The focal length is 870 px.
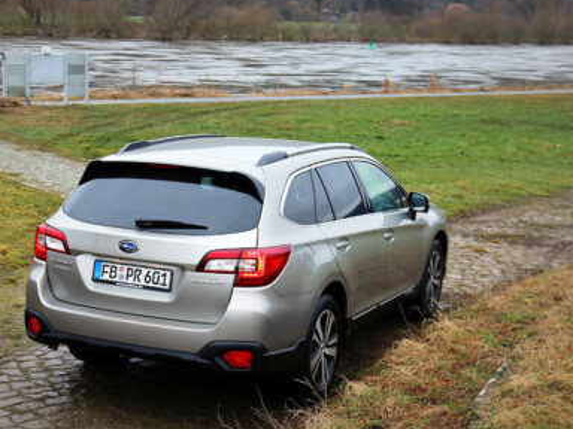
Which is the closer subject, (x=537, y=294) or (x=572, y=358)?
(x=572, y=358)

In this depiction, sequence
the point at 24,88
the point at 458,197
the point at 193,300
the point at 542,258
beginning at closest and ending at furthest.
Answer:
the point at 193,300 → the point at 542,258 → the point at 458,197 → the point at 24,88

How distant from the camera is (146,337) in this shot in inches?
202

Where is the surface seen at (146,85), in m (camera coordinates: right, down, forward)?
(-6.26, -5.80, 39.03)

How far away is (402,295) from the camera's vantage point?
7262mm

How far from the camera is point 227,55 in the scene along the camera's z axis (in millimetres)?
69107

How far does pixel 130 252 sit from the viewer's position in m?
5.21

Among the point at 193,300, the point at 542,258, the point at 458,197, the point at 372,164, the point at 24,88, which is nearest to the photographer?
the point at 193,300

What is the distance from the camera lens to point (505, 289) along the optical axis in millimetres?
9311

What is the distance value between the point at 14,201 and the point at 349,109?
63.8 ft

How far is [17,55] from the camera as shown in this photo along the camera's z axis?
29.5 m

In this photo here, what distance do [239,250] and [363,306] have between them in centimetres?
163

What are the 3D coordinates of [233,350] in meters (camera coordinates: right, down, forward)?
(-0.31, 0.79, 5.06)

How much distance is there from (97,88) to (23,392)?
1284 inches

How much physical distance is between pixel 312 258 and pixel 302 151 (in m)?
1.08

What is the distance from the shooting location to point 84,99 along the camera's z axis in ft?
102

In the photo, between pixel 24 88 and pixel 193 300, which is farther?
pixel 24 88

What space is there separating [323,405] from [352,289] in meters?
0.96

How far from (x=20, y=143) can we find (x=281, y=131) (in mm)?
7219

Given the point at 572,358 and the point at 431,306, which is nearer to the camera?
the point at 572,358

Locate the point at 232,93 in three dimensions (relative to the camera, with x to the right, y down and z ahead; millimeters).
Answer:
(-2357, -5252, 37762)

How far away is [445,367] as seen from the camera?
613 centimetres

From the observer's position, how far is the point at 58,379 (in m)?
6.14
